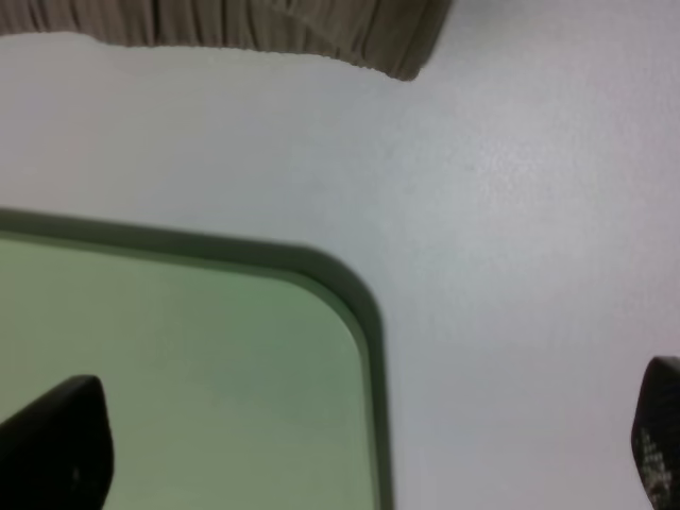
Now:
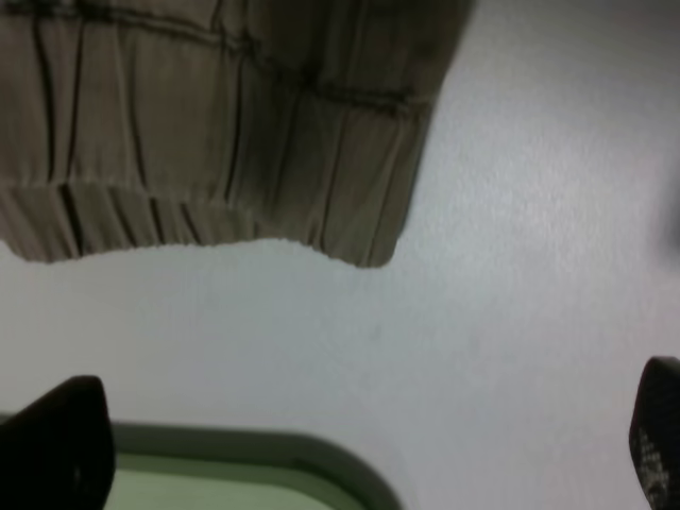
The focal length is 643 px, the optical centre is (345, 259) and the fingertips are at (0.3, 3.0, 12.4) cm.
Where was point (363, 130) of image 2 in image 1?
out of view
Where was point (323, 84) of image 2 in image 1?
out of view
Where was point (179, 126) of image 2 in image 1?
out of view
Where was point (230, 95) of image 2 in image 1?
out of view
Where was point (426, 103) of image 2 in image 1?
out of view
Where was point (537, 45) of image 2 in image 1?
out of view
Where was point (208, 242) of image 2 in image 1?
[264, 48]
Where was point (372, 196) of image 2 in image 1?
[413, 7]
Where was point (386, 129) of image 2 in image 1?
out of view
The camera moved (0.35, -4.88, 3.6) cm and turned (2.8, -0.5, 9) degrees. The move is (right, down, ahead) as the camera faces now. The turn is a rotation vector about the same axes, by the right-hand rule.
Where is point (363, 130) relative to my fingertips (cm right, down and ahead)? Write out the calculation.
Match in image 1: out of view, so can't triangulate
Depth by eye ≈ 13.8 cm
Right of the camera = (x − centre x) × depth ÷ focal length = (363 − 345) × 13.8 ÷ 643 = 0.4 cm
Down from the camera = (y − centre y) × depth ÷ focal length = (130 − 259) × 13.8 ÷ 643 = -2.8 cm
Offset = (right, down, depth) − fingertips = (0.4, -2.8, 13.8) − (0.3, 3.0, 12.4) = (0.1, -5.8, 1.4) cm
If I closed now, would that point be between the fingertips? no
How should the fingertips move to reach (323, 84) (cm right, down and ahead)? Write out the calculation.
Match in image 1: out of view, so can't triangulate
Depth by eye ≈ 13.4 cm
Right of the camera = (x − centre x) × depth ÷ focal length = (323 − 345) × 13.4 ÷ 643 = -0.5 cm
Down from the camera = (y − centre y) × depth ÷ focal length = (84 − 259) × 13.4 ÷ 643 = -3.6 cm
Offset = (right, down, depth) − fingertips = (-0.5, -3.6, 13.4) − (0.3, 3.0, 12.4) = (-0.8, -6.6, 1.0) cm
If I closed now, would that point be between the fingertips? no
